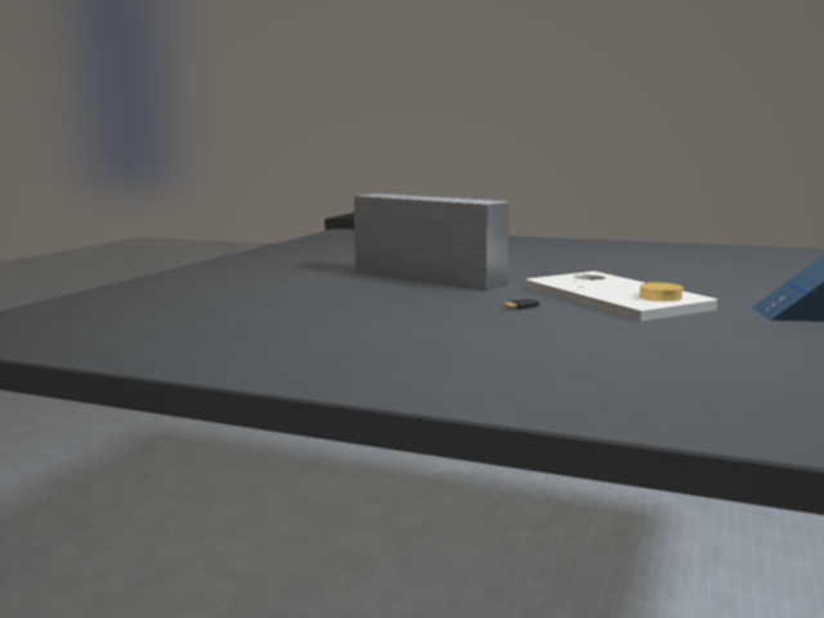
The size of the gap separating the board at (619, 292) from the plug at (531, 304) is 5 cm.
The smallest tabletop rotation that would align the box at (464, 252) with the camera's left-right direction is 41 deg.
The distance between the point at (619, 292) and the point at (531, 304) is 11 cm.
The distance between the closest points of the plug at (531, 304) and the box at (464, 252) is 9 cm.
